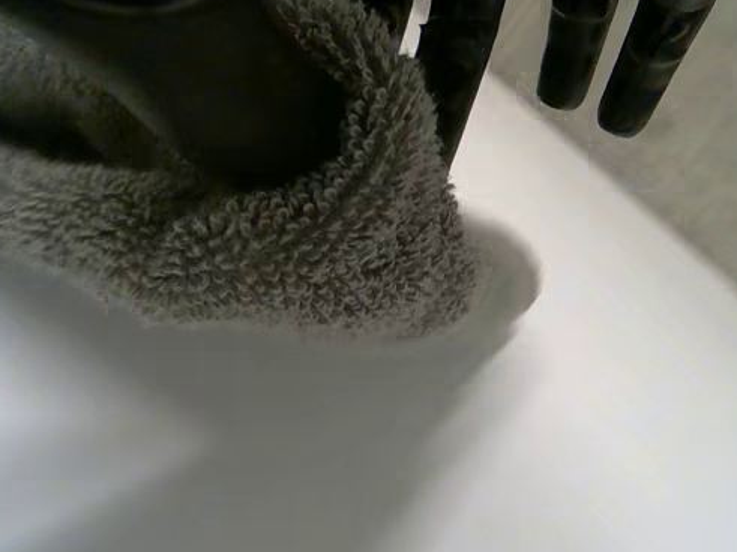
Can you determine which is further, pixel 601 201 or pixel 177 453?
pixel 601 201

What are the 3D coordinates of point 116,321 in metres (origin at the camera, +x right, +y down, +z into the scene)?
(-0.136, 0.025, 0.325)

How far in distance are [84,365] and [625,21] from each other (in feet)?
1.96

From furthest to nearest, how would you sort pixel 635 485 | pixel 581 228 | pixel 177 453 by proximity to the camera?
1. pixel 581 228
2. pixel 635 485
3. pixel 177 453

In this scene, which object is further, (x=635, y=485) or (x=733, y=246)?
(x=733, y=246)

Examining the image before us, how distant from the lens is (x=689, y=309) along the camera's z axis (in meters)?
0.53

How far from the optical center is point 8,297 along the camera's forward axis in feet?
1.02

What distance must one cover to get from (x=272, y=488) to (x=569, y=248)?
0.33 metres

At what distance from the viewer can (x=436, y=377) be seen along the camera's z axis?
0.39 m

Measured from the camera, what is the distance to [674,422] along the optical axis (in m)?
0.44

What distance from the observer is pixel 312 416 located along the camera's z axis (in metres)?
0.34

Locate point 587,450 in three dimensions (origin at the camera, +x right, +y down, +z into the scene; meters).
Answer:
(0.149, 0.118, 0.397)

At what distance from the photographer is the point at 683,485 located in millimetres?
411

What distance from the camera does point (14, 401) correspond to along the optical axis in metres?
0.28

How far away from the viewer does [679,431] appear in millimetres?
439

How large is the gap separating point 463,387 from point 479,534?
91 millimetres

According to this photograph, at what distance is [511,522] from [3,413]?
274 mm

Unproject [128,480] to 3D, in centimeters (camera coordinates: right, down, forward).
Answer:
(-11.3, 9.6, 28.4)

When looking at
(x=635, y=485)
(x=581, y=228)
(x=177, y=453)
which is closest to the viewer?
(x=177, y=453)

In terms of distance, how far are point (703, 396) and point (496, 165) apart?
26.3 cm

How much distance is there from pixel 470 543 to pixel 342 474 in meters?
0.08

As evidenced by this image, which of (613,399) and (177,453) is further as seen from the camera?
(613,399)

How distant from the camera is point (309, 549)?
297 mm
